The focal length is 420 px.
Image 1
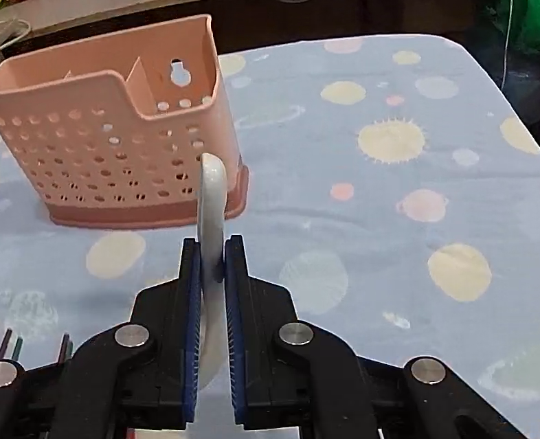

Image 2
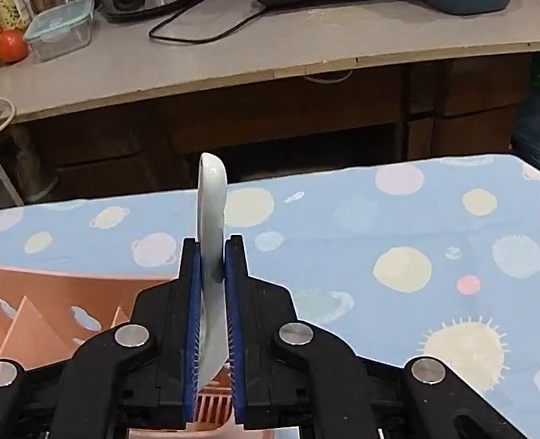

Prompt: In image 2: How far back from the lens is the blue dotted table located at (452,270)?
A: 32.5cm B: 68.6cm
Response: A

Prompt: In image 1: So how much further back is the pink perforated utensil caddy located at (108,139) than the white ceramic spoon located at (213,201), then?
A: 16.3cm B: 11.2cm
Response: A

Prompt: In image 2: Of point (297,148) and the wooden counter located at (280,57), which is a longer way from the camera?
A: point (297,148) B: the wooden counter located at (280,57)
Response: A

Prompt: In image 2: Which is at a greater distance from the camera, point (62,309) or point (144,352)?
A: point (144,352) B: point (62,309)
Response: B

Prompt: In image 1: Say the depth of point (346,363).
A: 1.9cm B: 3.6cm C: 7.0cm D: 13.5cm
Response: C

